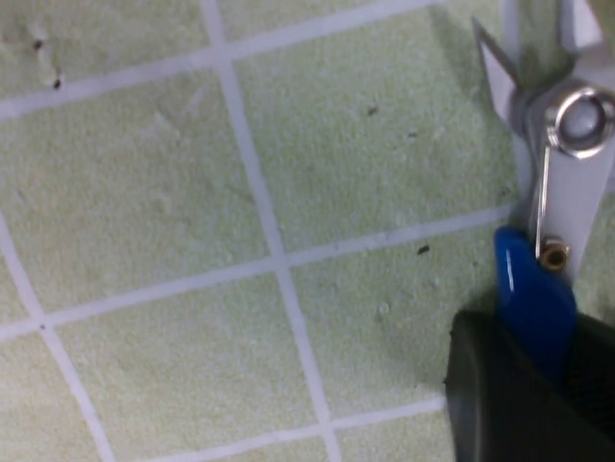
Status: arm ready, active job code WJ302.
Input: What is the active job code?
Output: WJ302
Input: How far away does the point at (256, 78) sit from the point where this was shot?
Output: Approx. 10.2 cm.
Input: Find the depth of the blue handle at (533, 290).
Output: Approx. 10.4 cm.
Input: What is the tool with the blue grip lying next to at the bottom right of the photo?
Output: It is next to a dark, blurry object that covers part of its grip.
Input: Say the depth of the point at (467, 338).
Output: Approx. 10.4 cm.
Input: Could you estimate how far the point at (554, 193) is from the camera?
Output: Approx. 10.1 cm.
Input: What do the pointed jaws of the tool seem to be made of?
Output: They seem to be made of silver-coloured metal.
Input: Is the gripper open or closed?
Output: I can't tell for sure, because no pair of gripper fingers is clearly visible.
